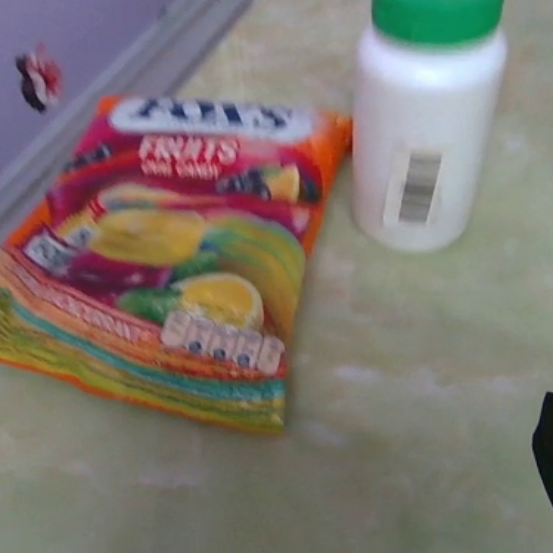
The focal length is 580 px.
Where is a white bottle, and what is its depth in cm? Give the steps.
Location: (432, 47)
Edge pixels: (357, 82), (492, 113)
Apparent span = √((492 − 357)² + (113 − 82)²) = 139 px
Actual span ≈ 4.5 cm
Depth = focal length × actual span ÷ apparent span = 580 × 4.5 ÷ 139 = 18.8 cm
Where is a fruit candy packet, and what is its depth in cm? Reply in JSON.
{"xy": [146, 286], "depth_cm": 20.0}
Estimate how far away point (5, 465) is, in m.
0.190
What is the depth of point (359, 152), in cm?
21.8
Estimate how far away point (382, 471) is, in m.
0.177
